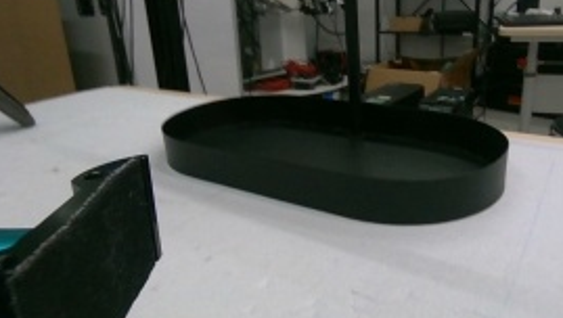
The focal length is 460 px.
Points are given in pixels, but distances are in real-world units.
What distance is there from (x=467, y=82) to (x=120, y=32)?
1.934 metres

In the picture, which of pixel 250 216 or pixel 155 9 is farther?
pixel 155 9

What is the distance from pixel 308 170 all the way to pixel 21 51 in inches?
81.36

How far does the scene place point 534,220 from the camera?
0.850 ft

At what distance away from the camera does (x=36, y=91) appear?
2027 mm

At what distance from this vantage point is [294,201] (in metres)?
0.307

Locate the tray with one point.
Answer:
[338,166]

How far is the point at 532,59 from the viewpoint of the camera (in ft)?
4.948

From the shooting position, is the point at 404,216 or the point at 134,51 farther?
the point at 134,51

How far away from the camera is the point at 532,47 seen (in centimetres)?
146.6

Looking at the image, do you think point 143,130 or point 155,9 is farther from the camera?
point 155,9

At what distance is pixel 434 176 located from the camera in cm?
32.8

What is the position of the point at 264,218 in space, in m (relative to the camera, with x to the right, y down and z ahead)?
(-0.010, 0.038, 0.293)

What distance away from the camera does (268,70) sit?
3.465 meters

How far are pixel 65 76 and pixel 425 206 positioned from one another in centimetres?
218.4

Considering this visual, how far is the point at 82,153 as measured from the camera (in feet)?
1.471

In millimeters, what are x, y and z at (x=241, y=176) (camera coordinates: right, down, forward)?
(-28, 13, 331)

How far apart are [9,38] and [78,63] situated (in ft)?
1.993
